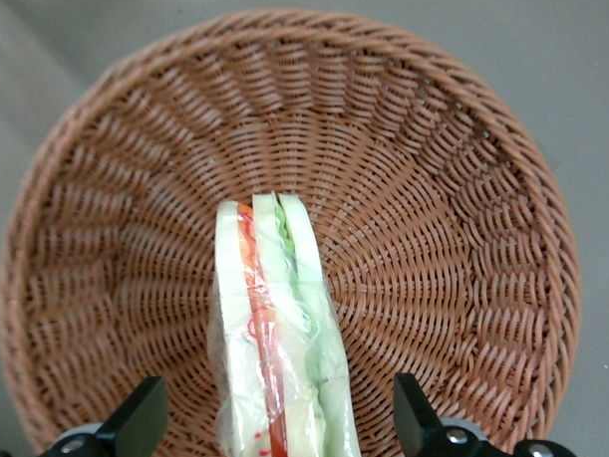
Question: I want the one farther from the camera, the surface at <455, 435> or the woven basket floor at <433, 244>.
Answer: the woven basket floor at <433, 244>

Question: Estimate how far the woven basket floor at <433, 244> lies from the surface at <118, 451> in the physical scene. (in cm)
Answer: 19.2 cm

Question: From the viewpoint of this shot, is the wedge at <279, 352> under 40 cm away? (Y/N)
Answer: Y

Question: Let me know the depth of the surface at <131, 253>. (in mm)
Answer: 232 mm

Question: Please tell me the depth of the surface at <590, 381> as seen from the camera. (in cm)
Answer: 25.5 cm

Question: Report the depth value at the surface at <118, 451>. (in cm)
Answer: 10.8 cm

